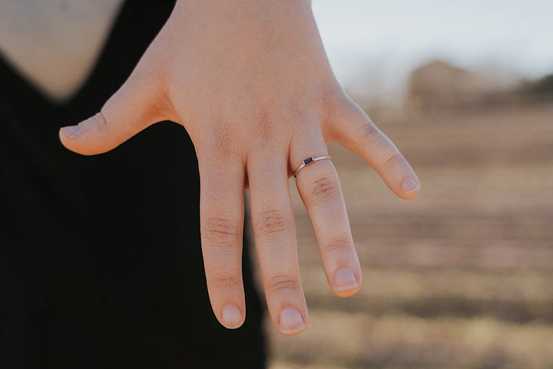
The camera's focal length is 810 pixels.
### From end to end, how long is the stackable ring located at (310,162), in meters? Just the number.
0.018

